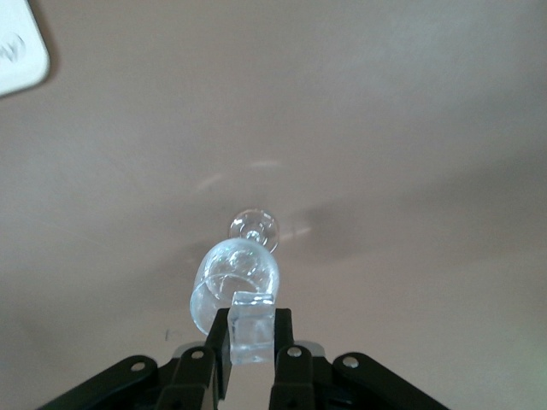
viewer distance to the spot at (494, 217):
43.6 cm
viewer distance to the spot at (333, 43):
39.8 cm
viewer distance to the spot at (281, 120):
42.3 cm
